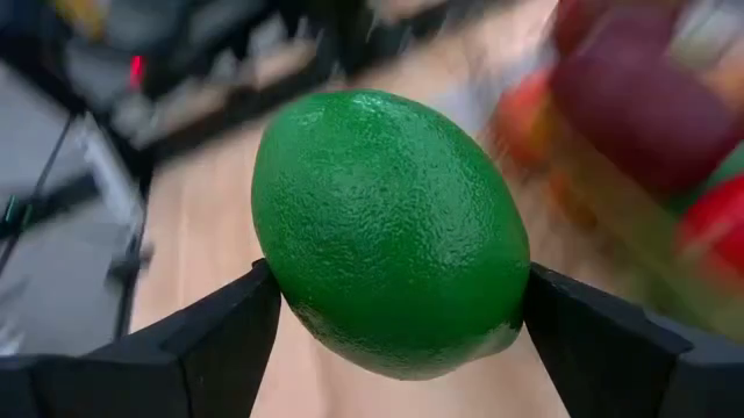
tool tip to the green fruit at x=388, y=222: 33 millimeters
